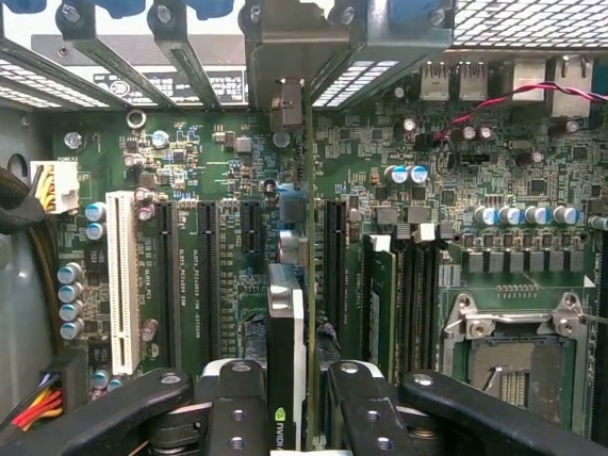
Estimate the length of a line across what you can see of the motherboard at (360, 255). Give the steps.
Real span ≈ 27.3 cm
Edge pixels: (60, 236), (600, 271)
Apparent span = √((600 - 60)² + (271 - 236)²) = 541 px
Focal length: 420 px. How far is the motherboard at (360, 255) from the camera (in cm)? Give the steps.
Depth = focal length · real span / apparent span = 420 · 27.3 / 541 = 21.2 cm
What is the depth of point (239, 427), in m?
0.080
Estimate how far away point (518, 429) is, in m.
0.080
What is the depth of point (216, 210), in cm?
20.3
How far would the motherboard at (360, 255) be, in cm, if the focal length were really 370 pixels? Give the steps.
Depth = focal length · real span / apparent span = 370 · 27.3 / 541 = 18.7 cm
